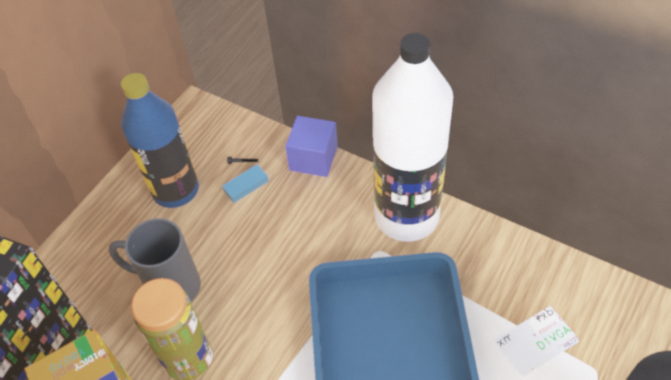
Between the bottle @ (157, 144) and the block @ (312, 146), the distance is 20.9 cm.
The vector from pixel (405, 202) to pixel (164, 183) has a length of 32.3 cm.
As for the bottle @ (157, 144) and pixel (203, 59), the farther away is pixel (203, 59).
